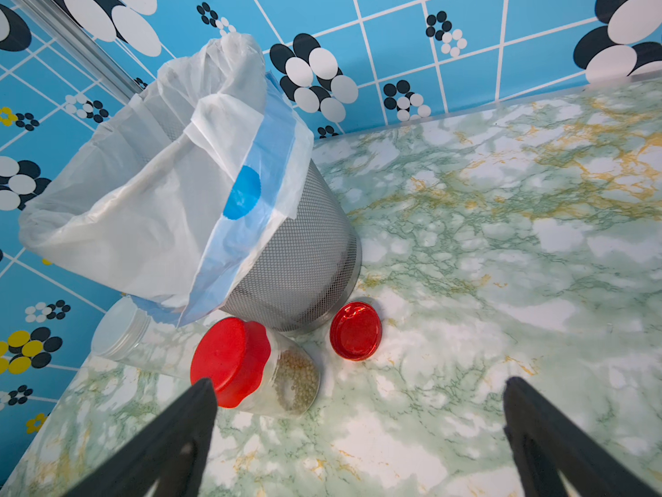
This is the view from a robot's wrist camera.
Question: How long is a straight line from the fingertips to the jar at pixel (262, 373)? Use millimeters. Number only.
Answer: 208

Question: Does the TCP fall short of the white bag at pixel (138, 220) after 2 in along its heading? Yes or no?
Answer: Yes.

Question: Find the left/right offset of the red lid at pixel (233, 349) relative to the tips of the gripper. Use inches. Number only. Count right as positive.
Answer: -4.2

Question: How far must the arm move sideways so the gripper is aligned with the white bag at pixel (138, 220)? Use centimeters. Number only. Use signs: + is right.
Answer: -14.3

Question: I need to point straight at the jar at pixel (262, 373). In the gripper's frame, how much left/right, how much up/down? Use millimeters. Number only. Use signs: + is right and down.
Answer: -83, 146

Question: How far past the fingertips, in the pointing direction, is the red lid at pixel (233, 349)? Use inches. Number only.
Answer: 5.0

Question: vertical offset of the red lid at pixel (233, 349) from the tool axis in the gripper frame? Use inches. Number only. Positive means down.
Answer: 4.9

